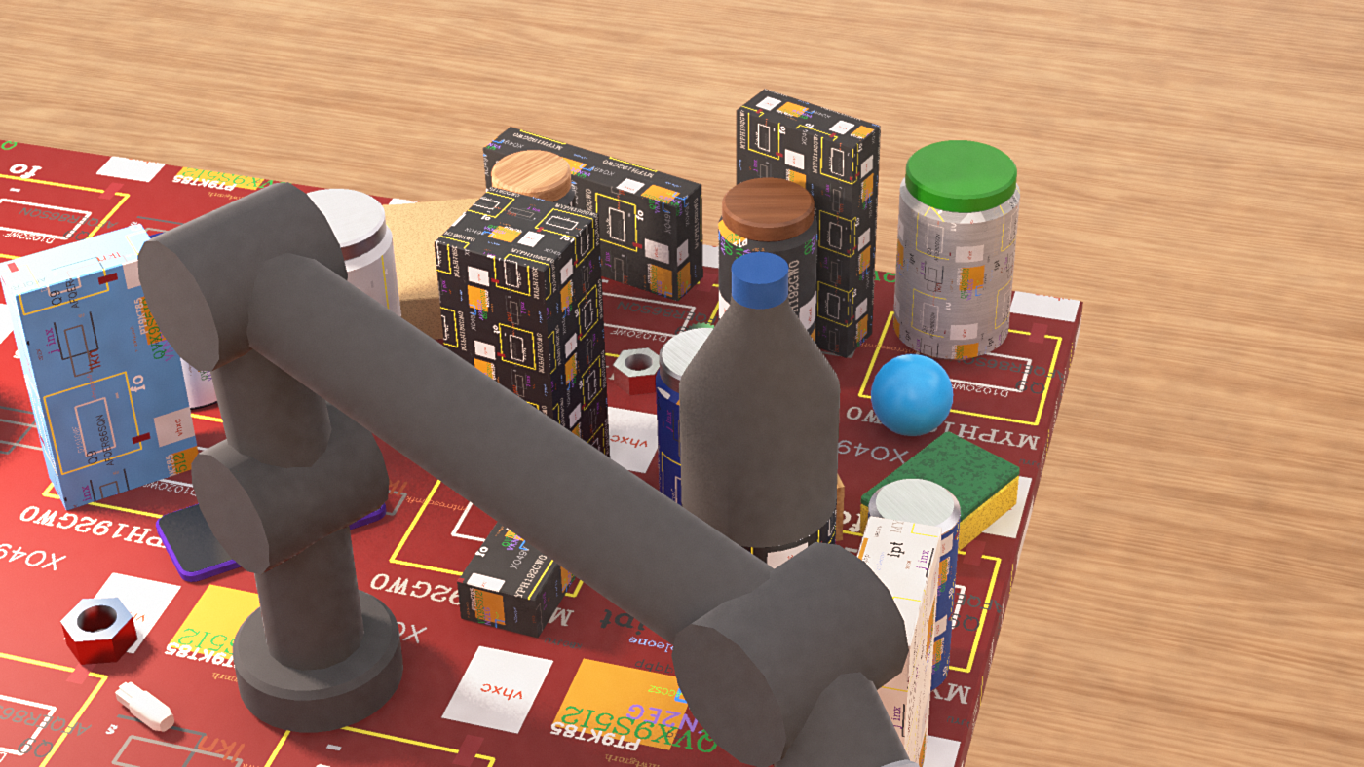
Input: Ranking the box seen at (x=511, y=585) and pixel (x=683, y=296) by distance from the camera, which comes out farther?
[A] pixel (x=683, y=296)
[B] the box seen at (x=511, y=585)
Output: [A]
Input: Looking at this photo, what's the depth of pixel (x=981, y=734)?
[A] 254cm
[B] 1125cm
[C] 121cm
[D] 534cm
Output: [A]
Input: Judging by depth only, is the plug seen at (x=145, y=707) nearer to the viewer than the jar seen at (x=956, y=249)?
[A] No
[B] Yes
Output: [B]
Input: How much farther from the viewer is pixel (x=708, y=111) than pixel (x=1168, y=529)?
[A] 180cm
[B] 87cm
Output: [B]
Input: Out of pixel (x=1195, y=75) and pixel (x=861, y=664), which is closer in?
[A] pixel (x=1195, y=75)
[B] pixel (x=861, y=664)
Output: [B]
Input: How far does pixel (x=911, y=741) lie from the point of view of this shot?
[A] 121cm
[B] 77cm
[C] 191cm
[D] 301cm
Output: [A]
